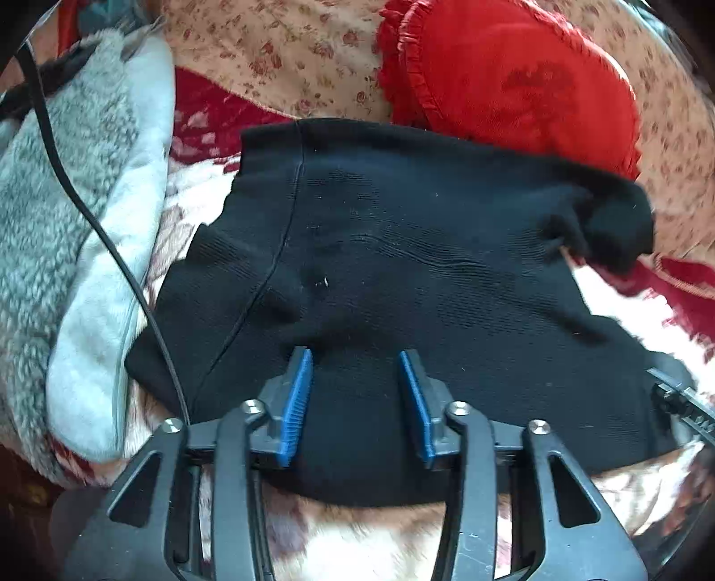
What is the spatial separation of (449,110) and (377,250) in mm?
239

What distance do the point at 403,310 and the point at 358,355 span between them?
31 millimetres

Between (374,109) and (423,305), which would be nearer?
(423,305)

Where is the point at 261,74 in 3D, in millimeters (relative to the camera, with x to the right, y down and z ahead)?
(-151, -354, 324)

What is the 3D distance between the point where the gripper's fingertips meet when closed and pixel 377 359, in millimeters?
15

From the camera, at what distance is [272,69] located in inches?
12.53

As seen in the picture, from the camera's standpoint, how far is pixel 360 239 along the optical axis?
14.8 cm

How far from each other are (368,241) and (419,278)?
34 mm

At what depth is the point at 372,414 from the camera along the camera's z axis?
106 millimetres

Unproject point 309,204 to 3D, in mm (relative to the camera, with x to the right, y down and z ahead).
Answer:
(-28, -57, 169)

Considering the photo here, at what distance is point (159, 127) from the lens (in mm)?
181

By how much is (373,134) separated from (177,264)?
0.603ft

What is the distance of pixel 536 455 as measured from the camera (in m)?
0.054

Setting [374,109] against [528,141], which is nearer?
[528,141]

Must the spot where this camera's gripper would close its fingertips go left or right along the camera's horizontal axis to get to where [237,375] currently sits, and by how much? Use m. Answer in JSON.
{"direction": "left", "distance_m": 0.051}

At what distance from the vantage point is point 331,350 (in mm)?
123

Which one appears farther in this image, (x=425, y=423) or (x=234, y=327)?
(x=234, y=327)

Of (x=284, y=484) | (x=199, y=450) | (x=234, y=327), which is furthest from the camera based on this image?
(x=234, y=327)

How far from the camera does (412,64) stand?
228mm

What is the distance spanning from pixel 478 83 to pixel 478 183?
0.486 ft

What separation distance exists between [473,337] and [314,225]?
11.0 cm

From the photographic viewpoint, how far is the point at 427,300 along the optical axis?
5.36 inches

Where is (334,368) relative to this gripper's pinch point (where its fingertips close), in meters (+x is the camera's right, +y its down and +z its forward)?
(-0.009, -0.001, -0.011)

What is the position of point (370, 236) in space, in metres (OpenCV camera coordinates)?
(0.009, -0.032, 0.151)

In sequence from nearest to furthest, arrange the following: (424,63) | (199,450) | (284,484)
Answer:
(199,450), (284,484), (424,63)

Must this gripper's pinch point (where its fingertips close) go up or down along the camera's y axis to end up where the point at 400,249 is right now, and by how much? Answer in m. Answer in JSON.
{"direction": "up", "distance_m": 0.059}

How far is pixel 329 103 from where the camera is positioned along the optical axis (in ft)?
1.133
